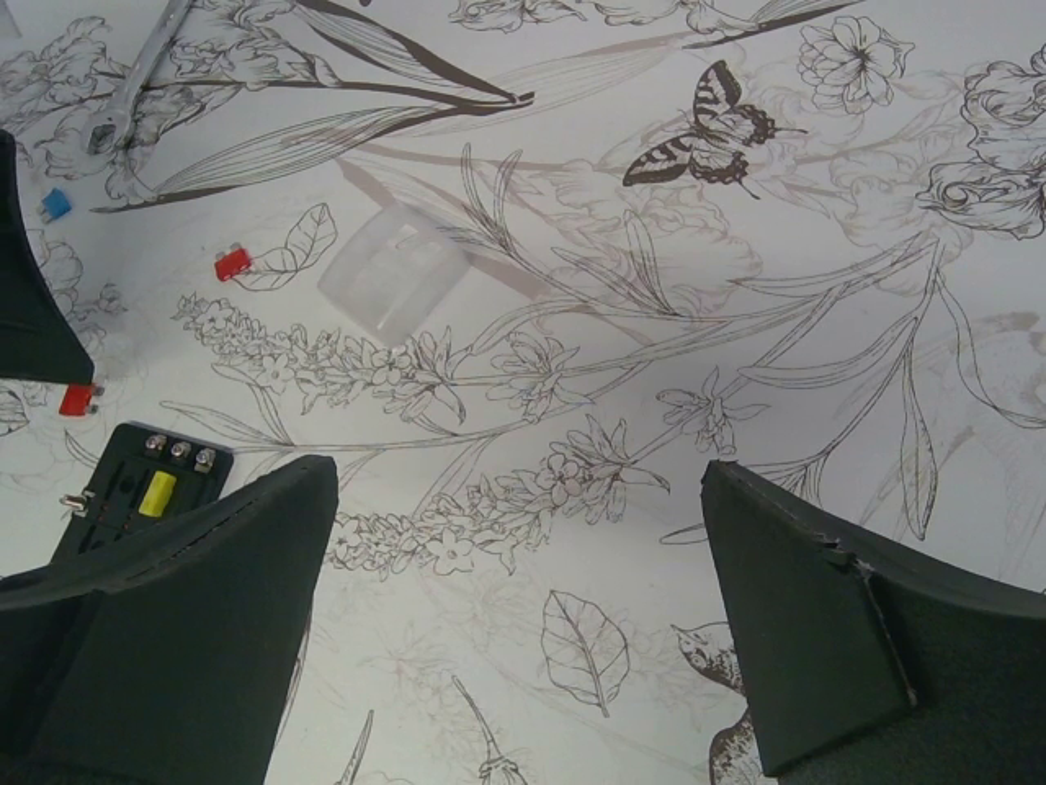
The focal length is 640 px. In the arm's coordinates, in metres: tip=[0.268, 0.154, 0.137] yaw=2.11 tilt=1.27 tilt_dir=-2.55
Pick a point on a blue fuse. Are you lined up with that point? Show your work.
Blue fuse: pixel (56, 205)
Going straight down, the gripper lands at: (572, 555)
Offset right in the picture ≈ -0.312 m
Offset up in the picture ≈ 0.217 m
Picture right, in the arm's axes = (cos(yaw), sin(yaw)) = (cos(2.11), sin(2.11)) = (-0.513, 0.858)
Picture up, in the arm's axes = (-sin(yaw), cos(yaw)) = (-0.858, -0.513)
Move = offset right × picture right + offset up × picture up = -0.312 × (-0.513, 0.858) + 0.217 × (-0.858, -0.513) = (-0.026, -0.379) m
Goal = tip + move = (0.268, 0.154) + (-0.026, -0.379) = (0.242, -0.225) m
Length of the move = √((-0.026)² + (-0.379)²) = 0.380 m
Lined up (within 0.02 m)? 0.380 ≥ 0.02, so no
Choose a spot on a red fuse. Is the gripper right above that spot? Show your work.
Red fuse: pixel (234, 262)
Going straight down, the gripper lands at: (572, 555)
Offset right in the picture ≈ -0.181 m
Offset up in the picture ≈ 0.161 m
Picture right, in the arm's axes = (cos(yaw), sin(yaw)) = (cos(2.11), sin(2.11)) = (-0.513, 0.858)
Picture up, in the arm's axes = (-sin(yaw), cos(yaw)) = (-0.858, -0.513)
Move = offset right × picture right + offset up × picture up = -0.181 × (-0.513, 0.858) + 0.161 × (-0.858, -0.513) = (-0.045, -0.238) m
Goal = tip + move = (0.268, 0.154) + (-0.045, -0.238) = (0.223, -0.084) m
Length of the move = √((-0.045)² + (-0.238)²) = 0.242 m
Lined up (within 0.02 m)? 0.242 ≥ 0.02, so no
